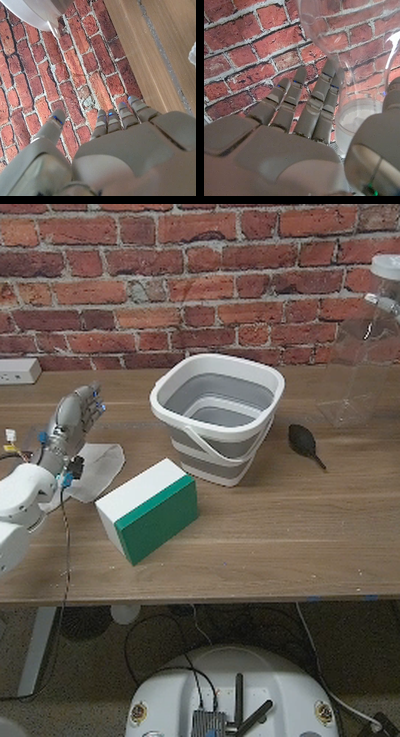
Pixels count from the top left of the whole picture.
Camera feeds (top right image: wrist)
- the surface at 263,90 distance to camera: 55.8 centimeters
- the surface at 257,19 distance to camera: 45.3 centimeters
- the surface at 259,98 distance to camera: 56.9 centimeters
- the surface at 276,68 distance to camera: 53.2 centimeters
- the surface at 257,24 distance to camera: 45.7 centimeters
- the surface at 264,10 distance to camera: 44.4 centimeters
